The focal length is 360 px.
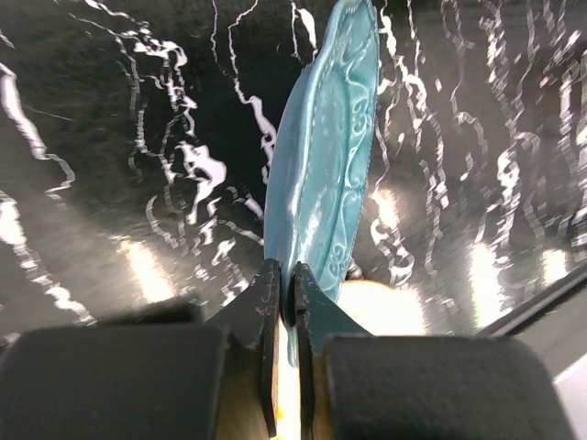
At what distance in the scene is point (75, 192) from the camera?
0.755 ft

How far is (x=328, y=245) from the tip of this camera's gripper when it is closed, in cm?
2.6

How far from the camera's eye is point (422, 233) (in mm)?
354

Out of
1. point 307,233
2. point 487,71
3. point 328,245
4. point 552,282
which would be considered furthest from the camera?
point 552,282

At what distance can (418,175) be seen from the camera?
335 mm

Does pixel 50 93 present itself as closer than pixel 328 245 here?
No

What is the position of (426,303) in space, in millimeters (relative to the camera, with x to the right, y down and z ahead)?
(141, 86, 380)

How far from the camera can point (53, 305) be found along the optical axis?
0.240m

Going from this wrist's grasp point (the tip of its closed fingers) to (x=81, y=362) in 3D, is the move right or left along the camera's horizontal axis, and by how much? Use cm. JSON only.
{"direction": "left", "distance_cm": 1.7}

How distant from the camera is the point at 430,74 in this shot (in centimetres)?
31.5

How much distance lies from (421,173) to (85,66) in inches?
10.99

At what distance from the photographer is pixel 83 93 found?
0.219 meters

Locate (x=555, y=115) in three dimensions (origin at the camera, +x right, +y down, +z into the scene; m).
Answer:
(0.287, -0.119, 0.389)

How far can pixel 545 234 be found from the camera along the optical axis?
43.2 centimetres

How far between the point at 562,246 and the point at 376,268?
28.7 cm

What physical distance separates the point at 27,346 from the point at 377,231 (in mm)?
315

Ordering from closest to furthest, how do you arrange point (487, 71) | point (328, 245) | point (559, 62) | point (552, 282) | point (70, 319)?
point (328, 245) → point (70, 319) → point (487, 71) → point (559, 62) → point (552, 282)

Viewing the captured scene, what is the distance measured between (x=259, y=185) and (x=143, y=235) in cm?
9.1

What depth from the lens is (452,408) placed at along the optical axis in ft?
0.098

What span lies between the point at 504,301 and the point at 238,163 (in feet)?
1.207

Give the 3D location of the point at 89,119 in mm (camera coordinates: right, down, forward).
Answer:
(-130, -66, 224)

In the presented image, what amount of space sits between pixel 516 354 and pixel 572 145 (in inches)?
19.60

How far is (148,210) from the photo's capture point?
0.250 metres

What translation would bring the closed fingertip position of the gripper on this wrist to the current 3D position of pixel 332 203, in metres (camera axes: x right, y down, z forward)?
(0.018, -0.028, 0.006)

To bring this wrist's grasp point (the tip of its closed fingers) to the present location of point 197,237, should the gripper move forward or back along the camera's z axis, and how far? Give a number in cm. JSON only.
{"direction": "forward", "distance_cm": 11.9}

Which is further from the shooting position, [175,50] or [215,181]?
[215,181]

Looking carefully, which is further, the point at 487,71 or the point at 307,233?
the point at 487,71
